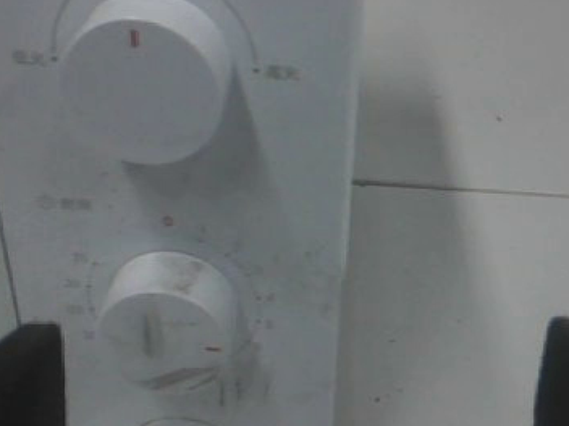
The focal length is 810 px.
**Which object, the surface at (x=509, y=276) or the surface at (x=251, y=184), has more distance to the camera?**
The surface at (x=509, y=276)

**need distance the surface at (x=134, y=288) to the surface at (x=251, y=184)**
4.1cm

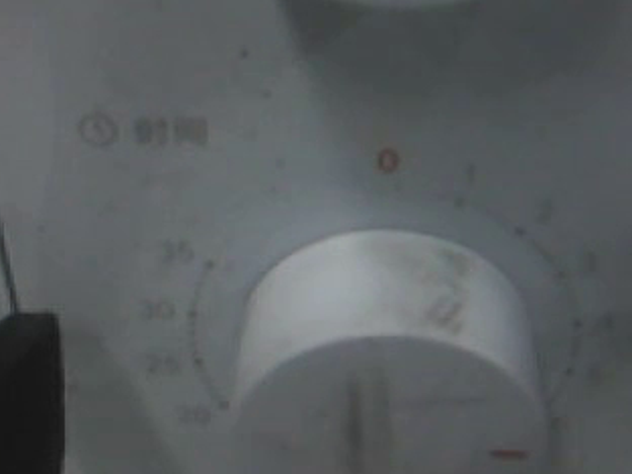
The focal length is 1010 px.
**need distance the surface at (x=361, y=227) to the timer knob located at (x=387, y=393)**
1.9cm

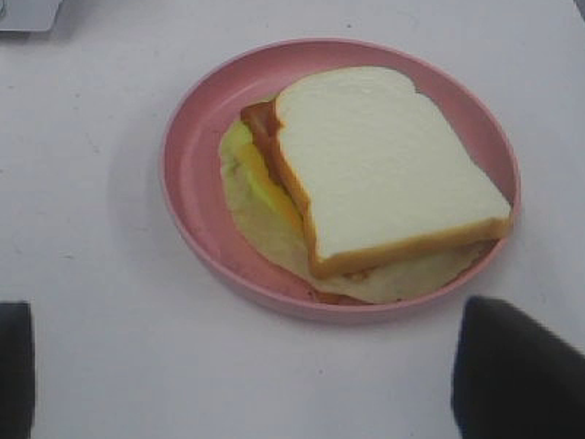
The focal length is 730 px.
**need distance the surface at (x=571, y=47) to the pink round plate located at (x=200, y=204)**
31.3cm

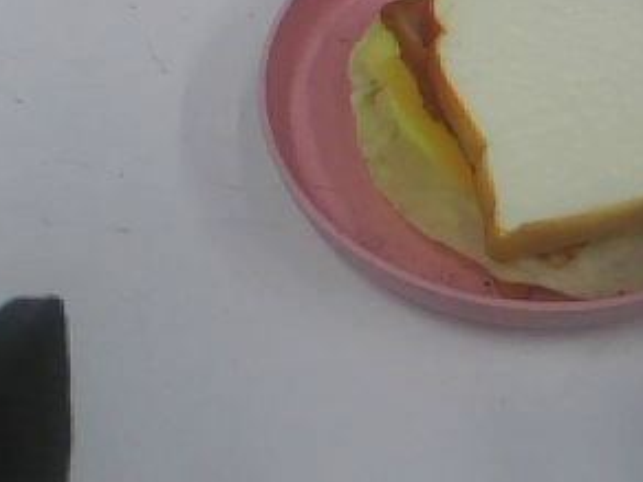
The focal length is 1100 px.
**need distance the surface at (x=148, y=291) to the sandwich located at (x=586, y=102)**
17.3cm

